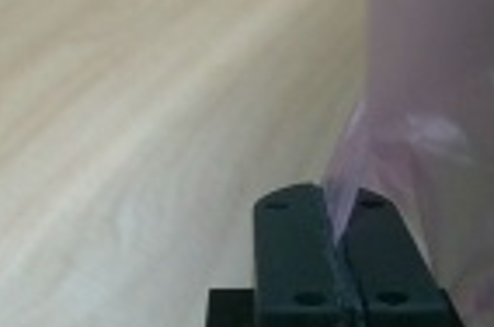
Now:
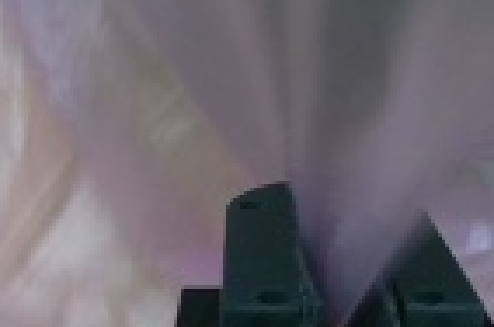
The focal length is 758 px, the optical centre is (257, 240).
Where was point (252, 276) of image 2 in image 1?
on the gripper
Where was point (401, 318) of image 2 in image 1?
on the gripper
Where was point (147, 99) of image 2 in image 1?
out of view
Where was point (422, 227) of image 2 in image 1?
on the gripper
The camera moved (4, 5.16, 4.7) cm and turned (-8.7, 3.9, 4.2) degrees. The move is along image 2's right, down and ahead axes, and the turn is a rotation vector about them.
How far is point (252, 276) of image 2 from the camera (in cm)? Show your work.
Same point in image 1: it moves with the camera, so can't triangulate
Depth ≈ 8.8 cm
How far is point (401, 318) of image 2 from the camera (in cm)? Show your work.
Same point in image 1: it moves with the camera, so can't triangulate
Depth ≈ 8.3 cm
